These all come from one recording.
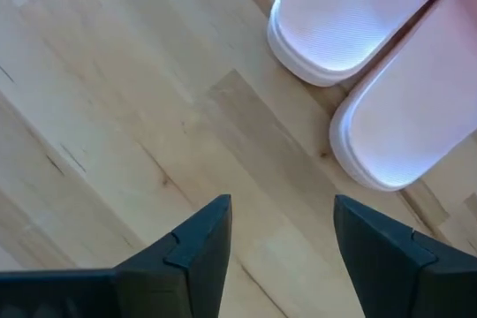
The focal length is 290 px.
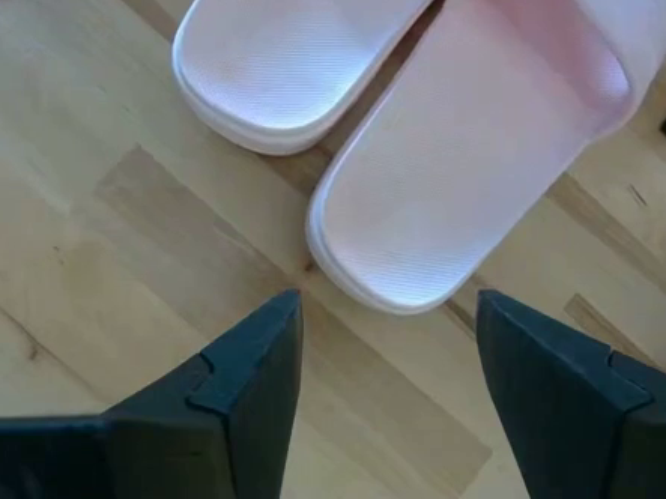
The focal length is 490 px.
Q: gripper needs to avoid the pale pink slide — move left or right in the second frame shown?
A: Left
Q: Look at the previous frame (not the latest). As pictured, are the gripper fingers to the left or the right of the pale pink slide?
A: Left
